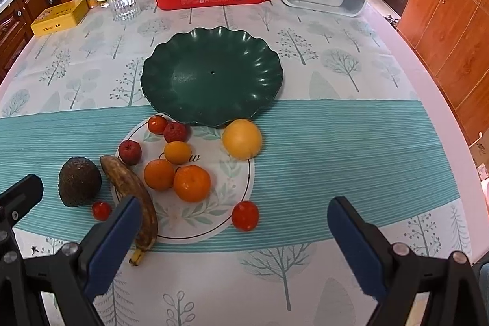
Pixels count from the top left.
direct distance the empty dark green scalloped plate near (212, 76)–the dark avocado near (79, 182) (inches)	11
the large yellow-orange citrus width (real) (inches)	2
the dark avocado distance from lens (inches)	10
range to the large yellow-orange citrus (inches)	12
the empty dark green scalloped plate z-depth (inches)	16
